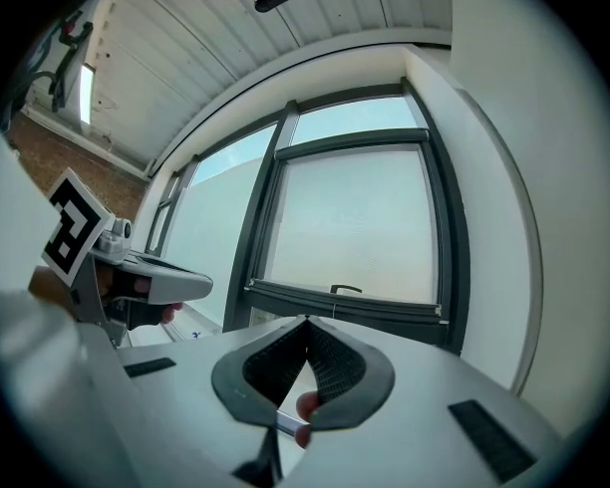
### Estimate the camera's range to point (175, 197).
65 inches

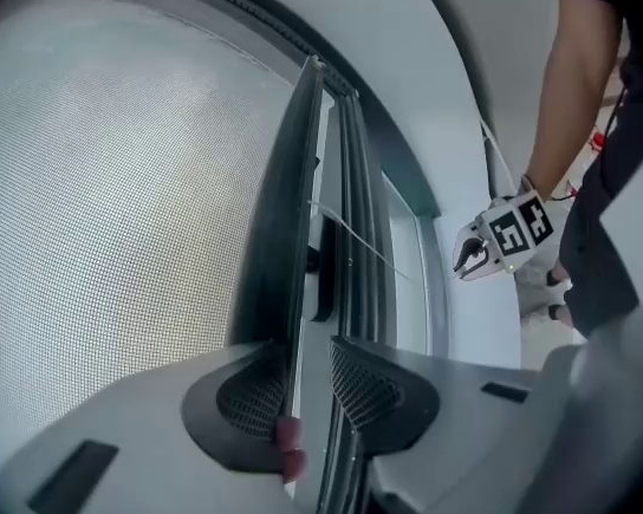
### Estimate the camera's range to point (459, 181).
23 inches

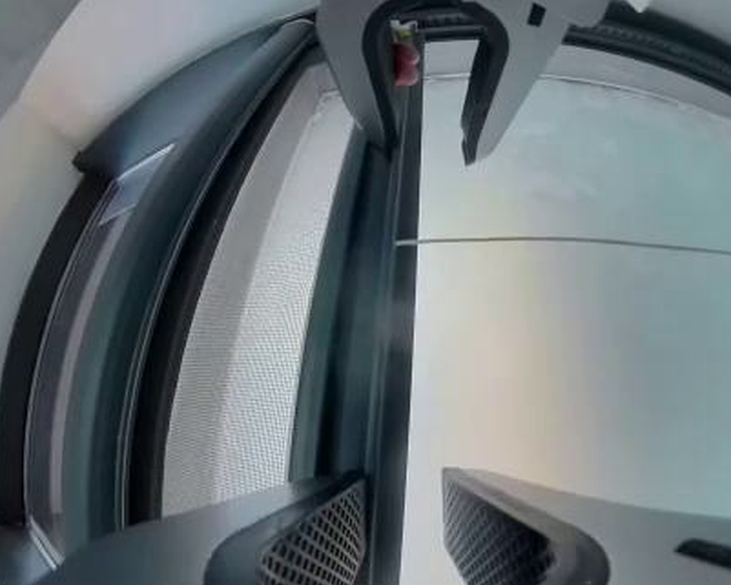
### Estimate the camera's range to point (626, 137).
9 inches

